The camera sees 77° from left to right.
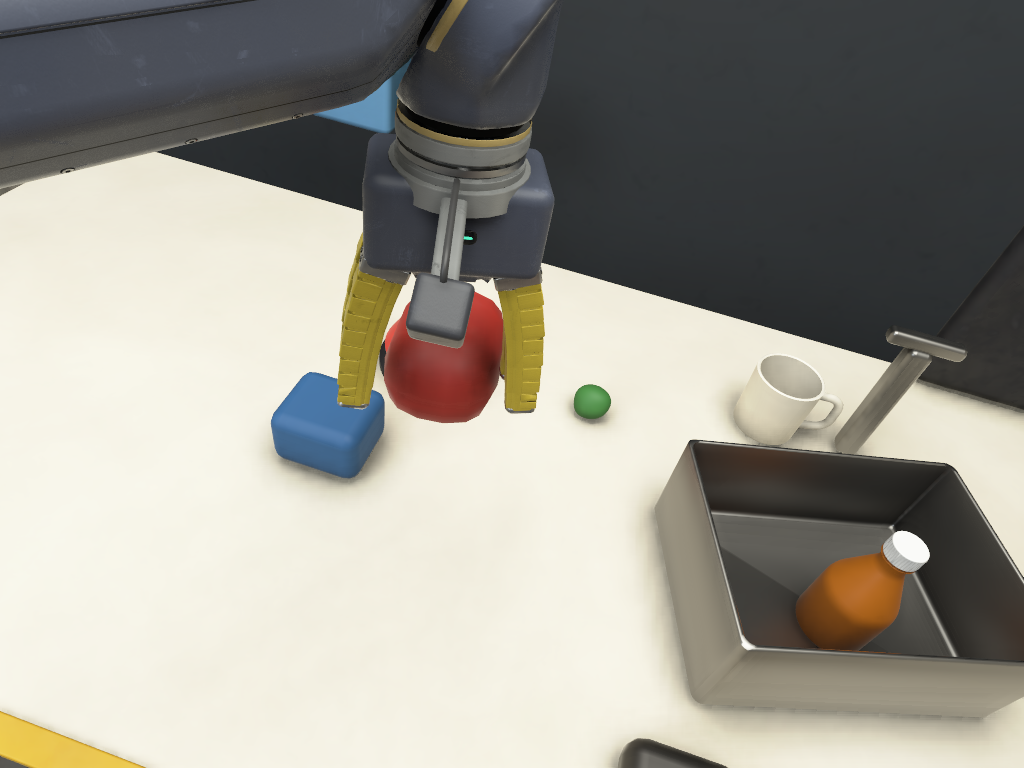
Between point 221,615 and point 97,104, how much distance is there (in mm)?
519

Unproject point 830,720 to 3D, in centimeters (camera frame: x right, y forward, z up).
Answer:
(29.6, 59.9, -31.2)

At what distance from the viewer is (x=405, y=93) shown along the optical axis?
27.1 centimetres

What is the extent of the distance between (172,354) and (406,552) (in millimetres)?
404

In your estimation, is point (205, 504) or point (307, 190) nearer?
point (205, 504)

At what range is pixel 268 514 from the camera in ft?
2.177

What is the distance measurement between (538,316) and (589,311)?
0.646 m

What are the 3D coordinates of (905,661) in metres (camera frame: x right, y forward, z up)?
(0.319, 0.523, -0.225)

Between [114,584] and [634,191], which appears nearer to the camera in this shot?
[114,584]

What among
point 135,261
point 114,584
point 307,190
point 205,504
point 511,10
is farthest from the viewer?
point 307,190

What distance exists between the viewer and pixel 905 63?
1.340 m

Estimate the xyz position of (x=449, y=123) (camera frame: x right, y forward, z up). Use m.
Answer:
(-0.026, 0.271, 0.110)

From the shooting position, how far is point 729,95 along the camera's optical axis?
146.9 centimetres

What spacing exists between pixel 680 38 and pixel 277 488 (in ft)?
4.262

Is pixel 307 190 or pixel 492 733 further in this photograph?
pixel 307 190

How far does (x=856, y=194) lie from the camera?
153.4 centimetres

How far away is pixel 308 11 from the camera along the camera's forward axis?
0.196 m

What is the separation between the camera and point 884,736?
1.954 ft

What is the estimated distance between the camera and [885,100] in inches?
54.84

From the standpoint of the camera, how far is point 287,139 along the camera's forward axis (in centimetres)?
185.7

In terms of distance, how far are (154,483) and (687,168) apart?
1389 millimetres

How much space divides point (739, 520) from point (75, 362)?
31.63 inches

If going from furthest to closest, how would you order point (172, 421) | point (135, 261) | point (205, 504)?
point (135, 261) > point (172, 421) > point (205, 504)
